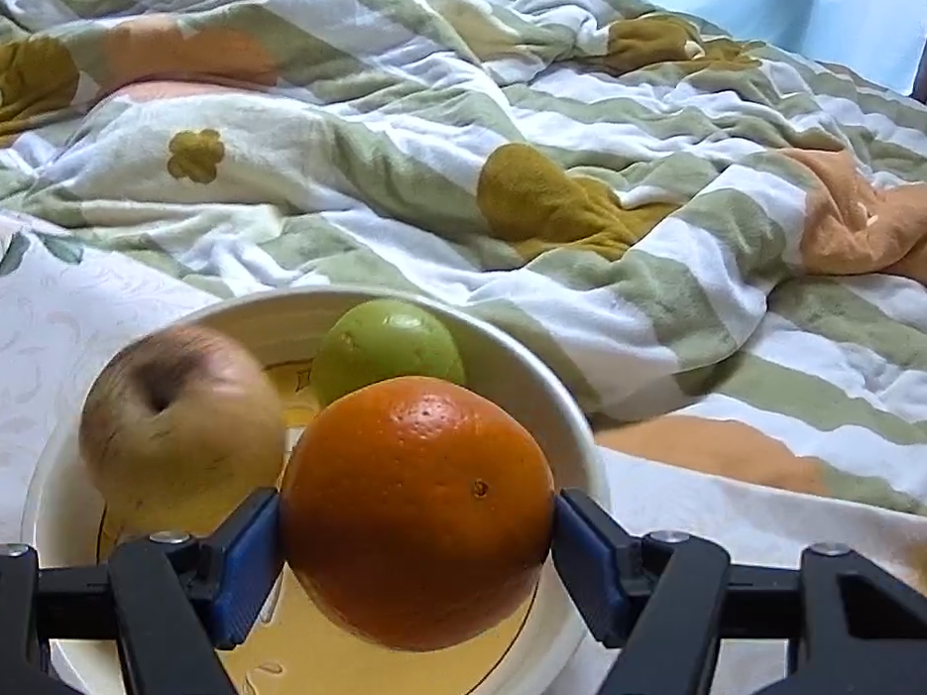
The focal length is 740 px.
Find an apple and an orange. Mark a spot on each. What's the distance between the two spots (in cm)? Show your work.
Apple: at (180, 426), depth ~ 21.4 cm
Orange: at (416, 494), depth ~ 12.0 cm
Gap in the image plane ~ 7.0 cm
Depth gap = 21.4 - 12.0 = 9.4 cm
Straight-line distance = sqrt(gap in the image plane**2 + depth gap**2) = sqrt(7.0**2 + 9.4**2) = 11.7 cm
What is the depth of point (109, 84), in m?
0.858
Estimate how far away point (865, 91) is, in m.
0.891
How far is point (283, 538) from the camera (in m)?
0.126
